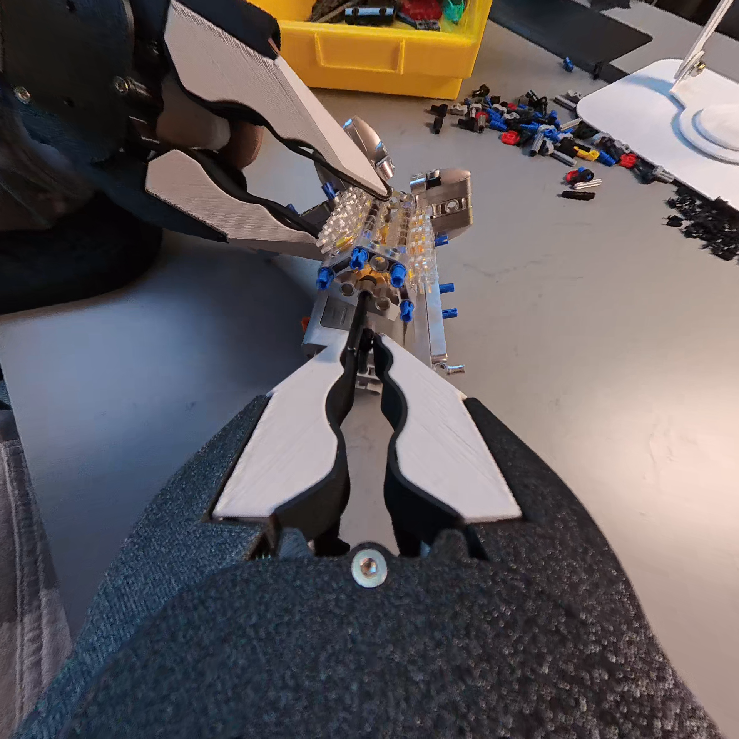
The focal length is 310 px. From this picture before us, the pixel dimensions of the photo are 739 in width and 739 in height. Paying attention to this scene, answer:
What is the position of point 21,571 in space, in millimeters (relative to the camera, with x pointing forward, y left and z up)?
(164, 185, -107)

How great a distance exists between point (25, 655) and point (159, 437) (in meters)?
0.111

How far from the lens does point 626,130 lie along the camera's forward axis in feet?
0.923

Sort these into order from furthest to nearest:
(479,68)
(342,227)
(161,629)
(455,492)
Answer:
(479,68)
(342,227)
(455,492)
(161,629)

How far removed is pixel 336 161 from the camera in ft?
0.438

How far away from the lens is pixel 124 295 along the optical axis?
0.731 ft

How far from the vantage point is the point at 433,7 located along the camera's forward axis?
1.189 feet

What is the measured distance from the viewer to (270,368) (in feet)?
0.656

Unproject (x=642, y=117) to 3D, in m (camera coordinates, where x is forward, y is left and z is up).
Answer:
(0.289, -0.255, 0.235)

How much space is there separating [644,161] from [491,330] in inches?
8.99

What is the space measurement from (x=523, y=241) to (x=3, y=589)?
37.6 cm

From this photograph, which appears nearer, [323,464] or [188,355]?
[323,464]

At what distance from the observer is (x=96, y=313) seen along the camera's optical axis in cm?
21.7

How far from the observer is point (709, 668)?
0.138 m

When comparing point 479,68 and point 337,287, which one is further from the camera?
point 479,68

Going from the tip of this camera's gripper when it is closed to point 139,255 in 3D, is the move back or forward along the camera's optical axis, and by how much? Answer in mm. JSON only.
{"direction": "forward", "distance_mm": 70}

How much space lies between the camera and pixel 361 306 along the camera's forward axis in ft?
0.421

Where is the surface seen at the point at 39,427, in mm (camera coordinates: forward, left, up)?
(186, 198, -35)

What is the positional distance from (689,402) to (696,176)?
0.684ft

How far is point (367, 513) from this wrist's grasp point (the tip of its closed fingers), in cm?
9.2

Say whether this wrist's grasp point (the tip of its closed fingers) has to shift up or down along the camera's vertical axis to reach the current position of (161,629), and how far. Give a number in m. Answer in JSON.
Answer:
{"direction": "down", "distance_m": 0.052}

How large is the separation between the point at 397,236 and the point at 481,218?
0.148 metres

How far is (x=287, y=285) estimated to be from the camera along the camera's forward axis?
0.740 feet

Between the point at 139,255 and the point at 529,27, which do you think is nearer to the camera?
the point at 139,255

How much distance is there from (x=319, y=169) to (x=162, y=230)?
15.8 cm

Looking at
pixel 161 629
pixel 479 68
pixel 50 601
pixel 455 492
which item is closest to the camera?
pixel 161 629

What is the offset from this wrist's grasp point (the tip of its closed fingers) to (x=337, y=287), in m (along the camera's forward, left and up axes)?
(0.010, 0.017, 0.029)
